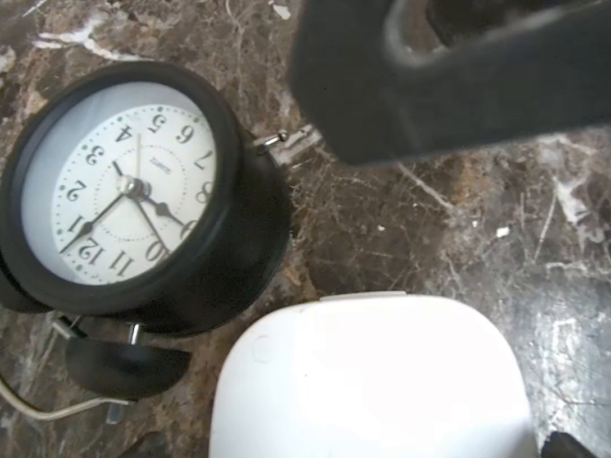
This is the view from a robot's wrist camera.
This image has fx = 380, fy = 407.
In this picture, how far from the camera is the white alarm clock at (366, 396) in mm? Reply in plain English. By my estimate, the white alarm clock at (366, 396) is 99 millimeters from the camera.
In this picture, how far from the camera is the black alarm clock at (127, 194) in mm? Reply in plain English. By my estimate, the black alarm clock at (127, 194) is 135 millimeters from the camera.
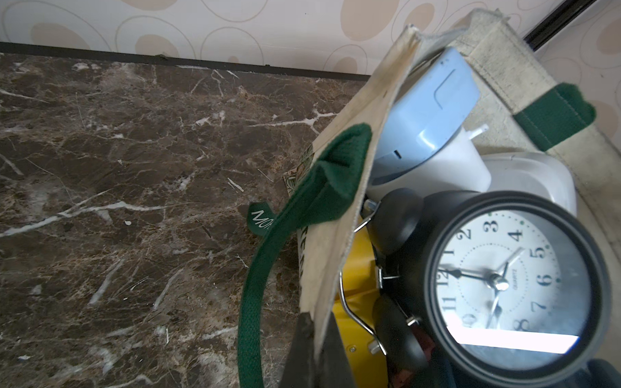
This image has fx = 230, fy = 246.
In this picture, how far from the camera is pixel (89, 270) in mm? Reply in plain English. By my estimate, pixel (89, 270) is 228 millimeters from the camera.
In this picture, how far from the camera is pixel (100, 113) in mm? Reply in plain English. By my estimate, pixel (100, 113) is 287 millimeters from the camera.
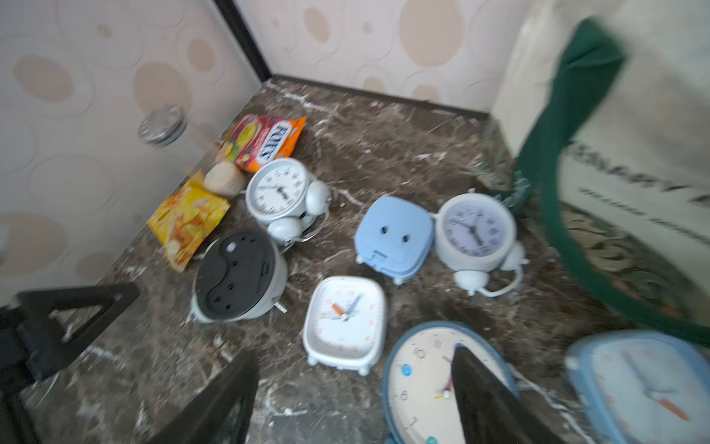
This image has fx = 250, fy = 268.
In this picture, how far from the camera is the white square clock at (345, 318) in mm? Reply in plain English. By my estimate, the white square clock at (345, 318) is 287 millimeters from the camera.
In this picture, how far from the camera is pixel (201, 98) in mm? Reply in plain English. By my estimate, pixel (201, 98) is 561 millimeters from the camera.
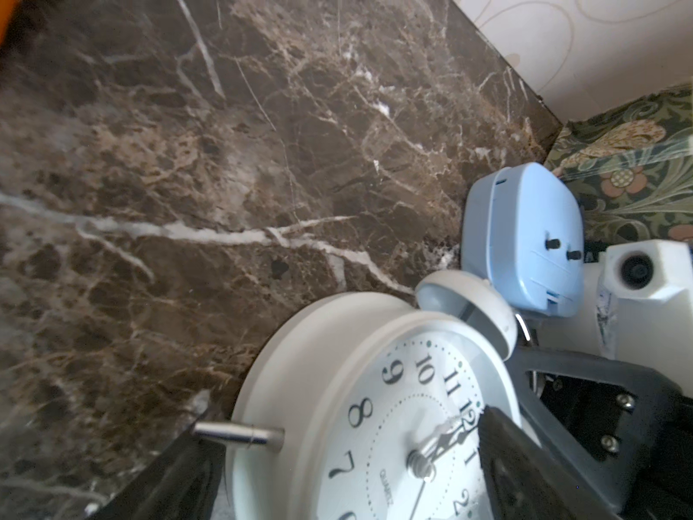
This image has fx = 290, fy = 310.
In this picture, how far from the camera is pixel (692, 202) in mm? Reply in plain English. By my estimate, pixel (692, 202) is 191 millimeters from the camera.
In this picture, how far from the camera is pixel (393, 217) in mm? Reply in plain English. By my estimate, pixel (393, 217) is 167 millimeters from the camera.
